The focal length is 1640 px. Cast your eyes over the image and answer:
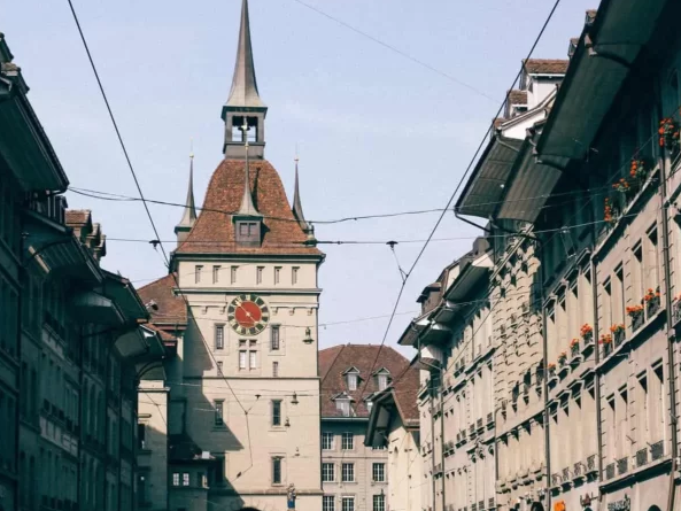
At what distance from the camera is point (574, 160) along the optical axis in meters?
42.3

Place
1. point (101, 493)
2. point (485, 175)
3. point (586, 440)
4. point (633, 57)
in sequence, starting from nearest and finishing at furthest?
point (633, 57), point (586, 440), point (485, 175), point (101, 493)

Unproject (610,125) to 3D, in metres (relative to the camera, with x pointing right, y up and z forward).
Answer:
(6.46, 3.11, 39.06)

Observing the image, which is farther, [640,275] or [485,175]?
[485,175]

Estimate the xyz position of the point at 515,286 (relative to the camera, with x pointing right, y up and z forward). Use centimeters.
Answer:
(600, -106, 5610)

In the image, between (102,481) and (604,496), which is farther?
(102,481)

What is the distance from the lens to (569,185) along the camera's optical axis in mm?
44134

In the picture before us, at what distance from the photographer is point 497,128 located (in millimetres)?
46760

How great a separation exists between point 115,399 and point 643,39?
4594 cm

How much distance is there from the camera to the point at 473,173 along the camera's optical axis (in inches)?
2045

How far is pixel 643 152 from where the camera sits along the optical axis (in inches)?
1411

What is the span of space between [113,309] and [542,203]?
71.2ft

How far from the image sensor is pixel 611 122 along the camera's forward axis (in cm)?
3884

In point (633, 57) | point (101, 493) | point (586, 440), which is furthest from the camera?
point (101, 493)

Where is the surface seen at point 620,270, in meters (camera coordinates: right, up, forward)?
(6.63, -0.35, 38.51)

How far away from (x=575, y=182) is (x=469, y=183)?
30.4ft

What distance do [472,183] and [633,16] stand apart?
2008cm

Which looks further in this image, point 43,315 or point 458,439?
point 458,439

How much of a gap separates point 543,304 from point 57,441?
1828 centimetres

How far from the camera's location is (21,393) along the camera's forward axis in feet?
162

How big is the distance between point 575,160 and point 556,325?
729 cm

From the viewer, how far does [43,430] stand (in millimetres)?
53691

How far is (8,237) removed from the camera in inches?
1879
